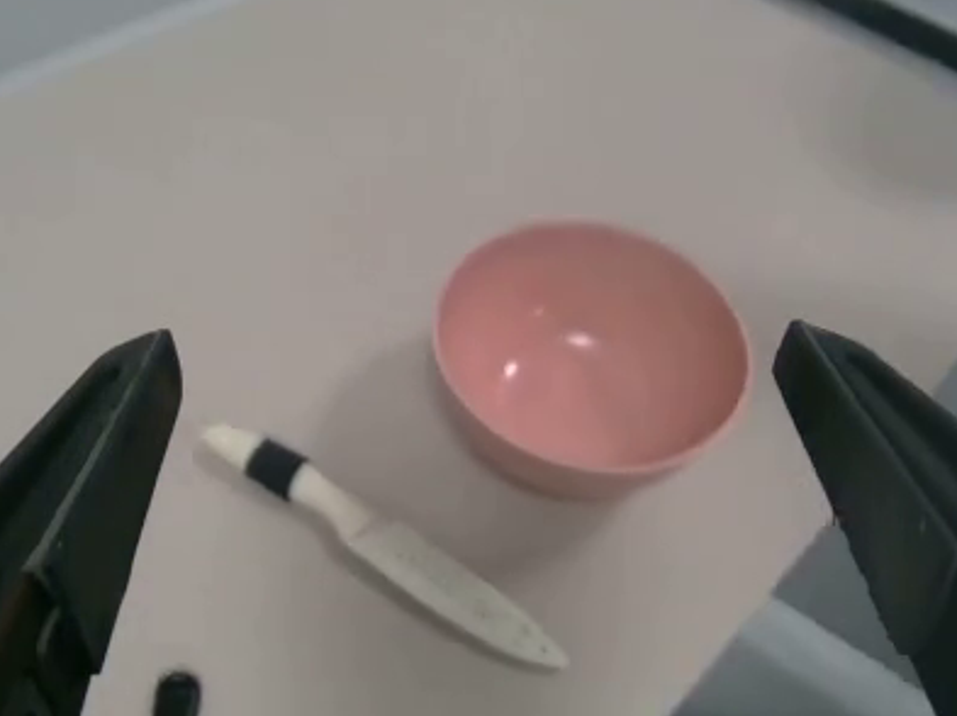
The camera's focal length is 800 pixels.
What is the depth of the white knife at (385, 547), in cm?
38.6
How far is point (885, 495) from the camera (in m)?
0.098
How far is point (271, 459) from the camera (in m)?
0.394
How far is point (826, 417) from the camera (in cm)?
11.3
